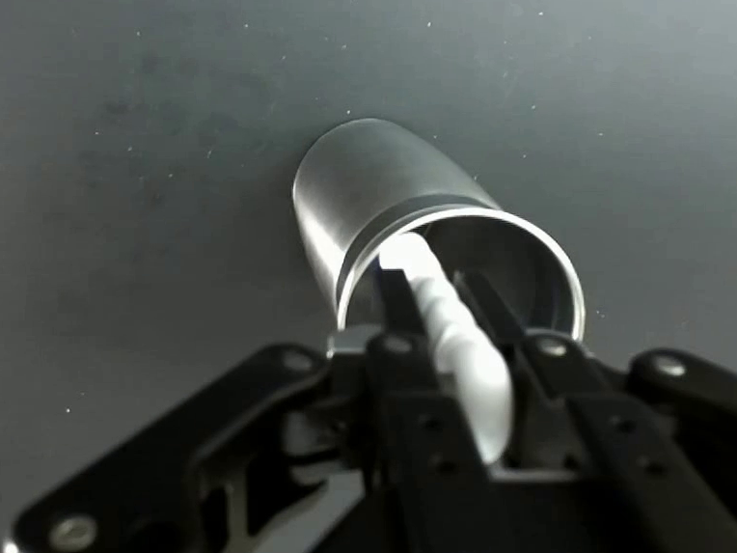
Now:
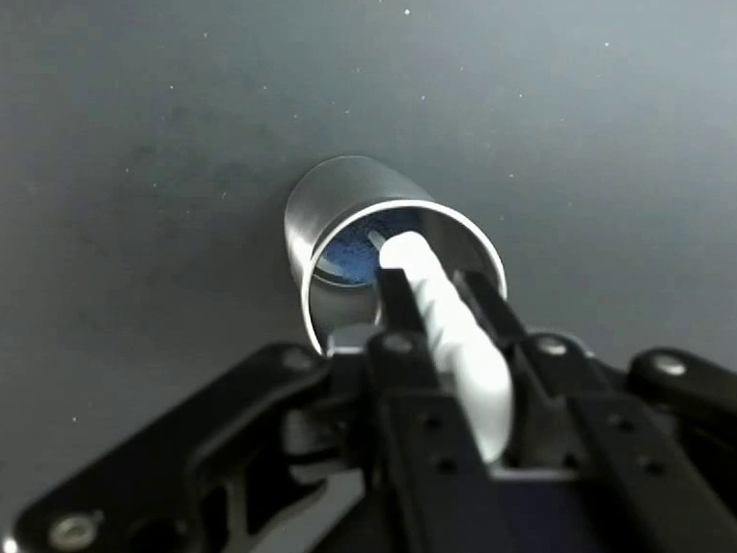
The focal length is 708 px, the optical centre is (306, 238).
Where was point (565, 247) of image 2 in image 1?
[596, 183]
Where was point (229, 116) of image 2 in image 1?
[207, 62]
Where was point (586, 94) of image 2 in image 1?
[617, 6]
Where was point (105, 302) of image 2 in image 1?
[88, 283]
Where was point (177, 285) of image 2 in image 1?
[167, 258]
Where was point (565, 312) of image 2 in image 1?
[598, 255]
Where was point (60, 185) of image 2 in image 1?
[22, 157]
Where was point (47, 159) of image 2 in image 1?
[4, 128]
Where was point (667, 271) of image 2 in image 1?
[709, 202]
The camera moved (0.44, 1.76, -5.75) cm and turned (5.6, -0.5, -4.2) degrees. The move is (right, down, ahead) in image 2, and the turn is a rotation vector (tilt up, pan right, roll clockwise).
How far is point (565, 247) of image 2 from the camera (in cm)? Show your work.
Same point in image 1: (596, 183)
Lens distortion: small
With the camera's turn undone = (596, 183) rotated by (-5.6, 0.5, 4.2) degrees = (604, 274)
Shift in x = 604 - 565 = 39 px
Pixels from centre = 604 - 306 = 298 px
Depth = (focal length · move right - pixels from centre · move ahead) / shift = (708 · 0.44 - 298 · (-5.75)) / 39 = (311.52 - (-1713.5)) / 39 = 2025.02 / 39 = 51.9 cm
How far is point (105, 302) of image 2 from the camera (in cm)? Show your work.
Same point in image 1: (88, 283)
Lens distortion: small
With the camera's turn undone = (88, 283) rotated by (-5.6, 0.5, 4.2) degrees = (87, 337)
Shift in y = 337 - 302 = 35 px
Pixels from centre = 337 - 238 = 99 px
Depth = (focal length · move down - pixels from centre · move ahead) / shift = (708 · 1.76 - 99 · (-5.75)) / 35 = (1246.08 - (-569.25)) / 35 = 1815.33 / 35 = 51.9 cm
